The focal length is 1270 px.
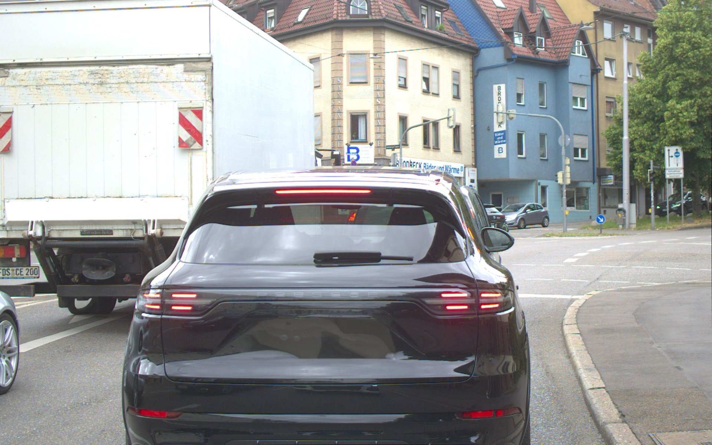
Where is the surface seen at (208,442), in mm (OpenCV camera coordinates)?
(-632, 973, 5555)

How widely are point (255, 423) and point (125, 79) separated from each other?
27.1 feet

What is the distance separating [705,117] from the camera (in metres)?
62.4

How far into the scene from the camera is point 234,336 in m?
5.72

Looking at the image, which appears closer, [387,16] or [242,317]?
[242,317]

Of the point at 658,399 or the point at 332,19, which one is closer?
the point at 658,399

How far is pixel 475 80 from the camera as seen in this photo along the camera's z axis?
77857 mm

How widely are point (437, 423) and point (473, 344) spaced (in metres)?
0.40

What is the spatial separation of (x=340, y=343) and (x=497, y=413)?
2.47 feet

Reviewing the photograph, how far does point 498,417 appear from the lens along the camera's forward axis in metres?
5.56

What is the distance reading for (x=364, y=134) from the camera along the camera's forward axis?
227 feet

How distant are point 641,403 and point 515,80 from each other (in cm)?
7019

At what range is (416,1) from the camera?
7329cm

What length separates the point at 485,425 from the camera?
5.55 metres

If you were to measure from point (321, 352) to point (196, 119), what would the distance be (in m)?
7.95

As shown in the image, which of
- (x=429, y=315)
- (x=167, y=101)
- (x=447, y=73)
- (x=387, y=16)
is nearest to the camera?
(x=429, y=315)

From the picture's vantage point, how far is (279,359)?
18.4 feet

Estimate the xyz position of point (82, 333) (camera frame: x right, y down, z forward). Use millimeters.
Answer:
(-2915, 1232, 13661)

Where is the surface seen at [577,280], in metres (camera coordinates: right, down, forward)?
(3.85, 1.07, 21.88)

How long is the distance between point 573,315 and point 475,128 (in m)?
62.8

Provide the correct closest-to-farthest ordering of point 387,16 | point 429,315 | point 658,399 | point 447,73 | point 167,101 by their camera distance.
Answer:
1. point 429,315
2. point 658,399
3. point 167,101
4. point 387,16
5. point 447,73

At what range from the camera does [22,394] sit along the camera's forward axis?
9704mm

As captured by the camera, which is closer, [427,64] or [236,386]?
[236,386]
